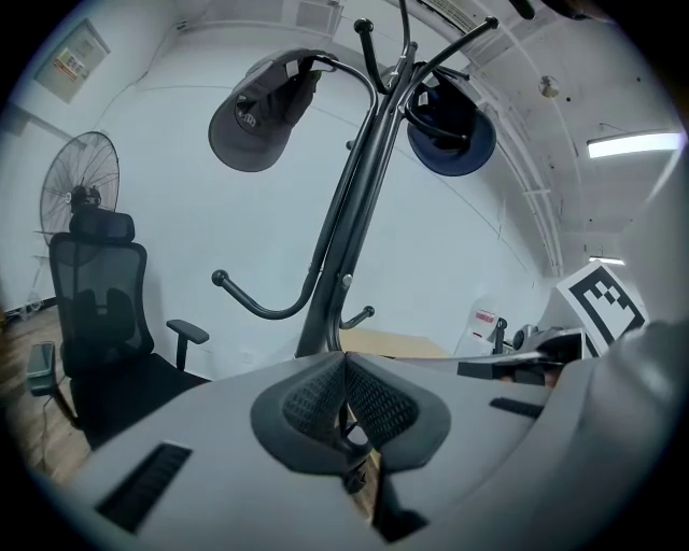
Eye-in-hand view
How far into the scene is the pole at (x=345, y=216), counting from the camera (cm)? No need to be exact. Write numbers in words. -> Seventeen centimetres.
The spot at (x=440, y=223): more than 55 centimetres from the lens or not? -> Yes.
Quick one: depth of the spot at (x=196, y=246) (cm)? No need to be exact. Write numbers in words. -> Eighty centimetres.
